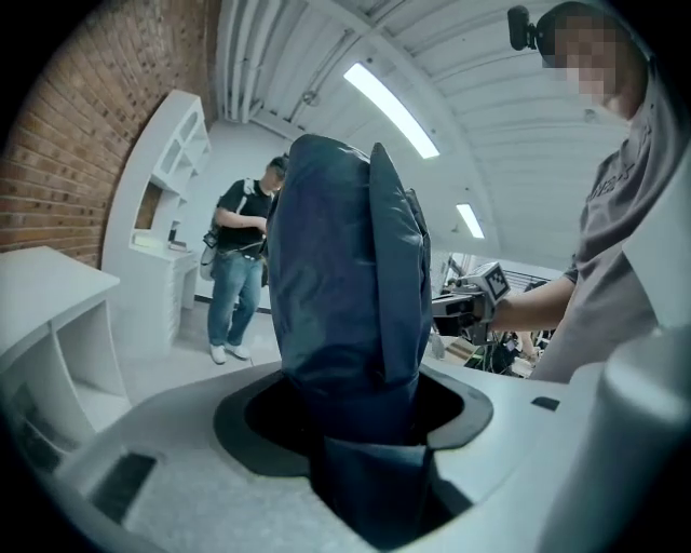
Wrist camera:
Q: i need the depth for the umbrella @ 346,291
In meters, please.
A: Approx. 0.072 m.
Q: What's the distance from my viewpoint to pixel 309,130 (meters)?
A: Approx. 2.016 m.
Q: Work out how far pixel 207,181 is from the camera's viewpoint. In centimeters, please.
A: Approx. 156.2 cm.
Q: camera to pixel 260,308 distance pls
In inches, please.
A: Approx. 92.6 in.
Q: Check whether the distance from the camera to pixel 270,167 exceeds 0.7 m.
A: Yes.
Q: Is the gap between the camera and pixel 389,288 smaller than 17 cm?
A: Yes.
